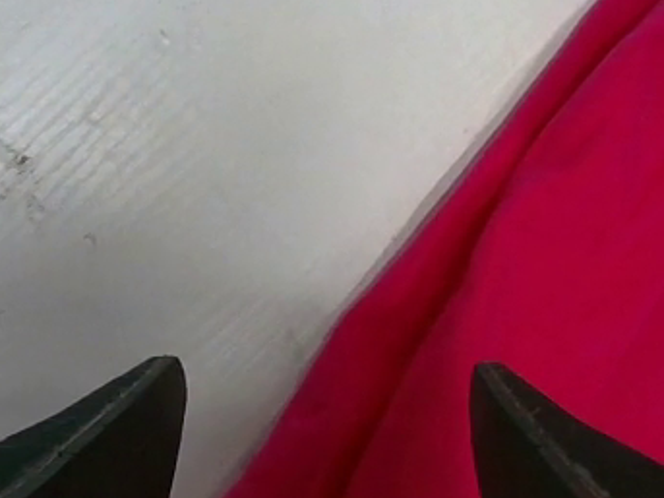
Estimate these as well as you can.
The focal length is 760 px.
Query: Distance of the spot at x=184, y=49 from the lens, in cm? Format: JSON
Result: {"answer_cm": 16.9}
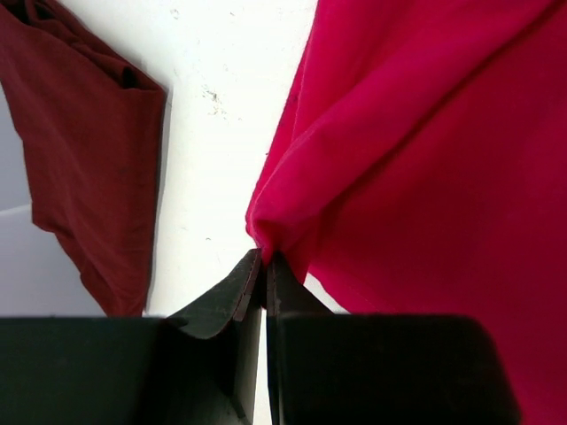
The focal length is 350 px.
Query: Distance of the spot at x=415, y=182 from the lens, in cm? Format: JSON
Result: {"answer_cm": 12.5}
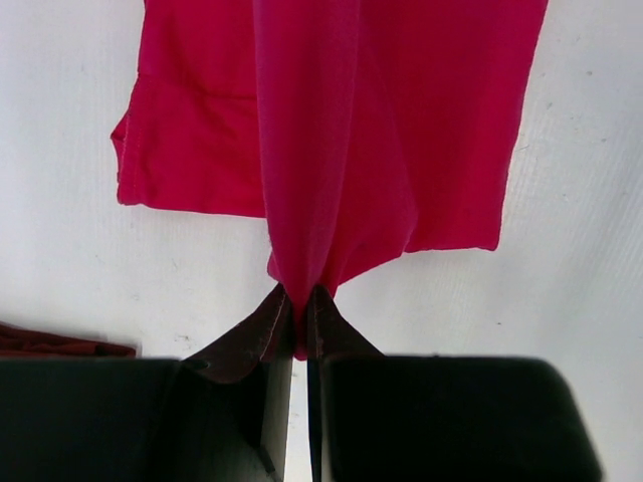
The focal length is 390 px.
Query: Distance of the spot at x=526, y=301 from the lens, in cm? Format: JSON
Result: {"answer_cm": 26.3}
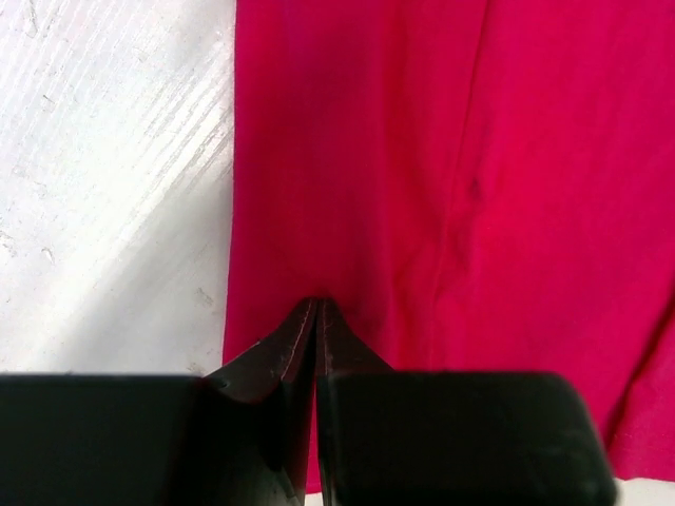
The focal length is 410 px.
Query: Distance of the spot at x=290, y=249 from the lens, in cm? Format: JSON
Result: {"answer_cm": 13.9}
